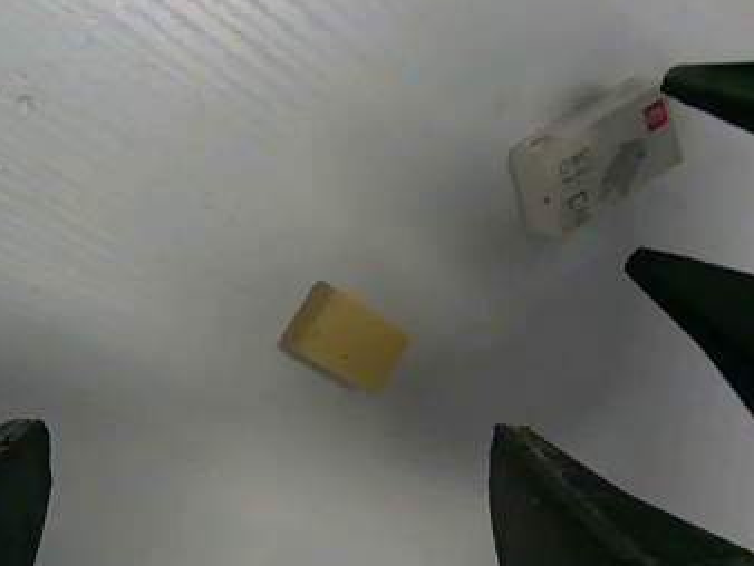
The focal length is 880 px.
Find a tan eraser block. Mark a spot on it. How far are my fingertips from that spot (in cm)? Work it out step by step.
Where the fingertips would meet: at (263, 441), depth ≈ 14.9 cm
Tan eraser block: at (335, 333), depth ≈ 25.8 cm
Ahead = object depth - fingertip depth = 25.8 - 14.9 = 10.9 cm
Right of the fingertips ≈ 1.7 cm
Down from the fingertips ≈ -2.0 cm
Straight-line distance = √(ahead² + right² + down²) = √(10.9² + 1.7² + (-2.0)²) = 11.2 cm
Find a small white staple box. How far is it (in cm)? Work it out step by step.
Location: (592, 157)
Edge pixels: (520, 201), (669, 116)
Size in pixels = √((669 - 520)² + (201 - 116)²) = 172 px
True size ≈ 5.6 cm
Distance from the camera = focal length · true size / size in pixels = 880 · 5.6 / 172 = 28.7 cm
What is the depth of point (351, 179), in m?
0.257
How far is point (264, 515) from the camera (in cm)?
28.4
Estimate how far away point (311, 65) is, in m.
0.240
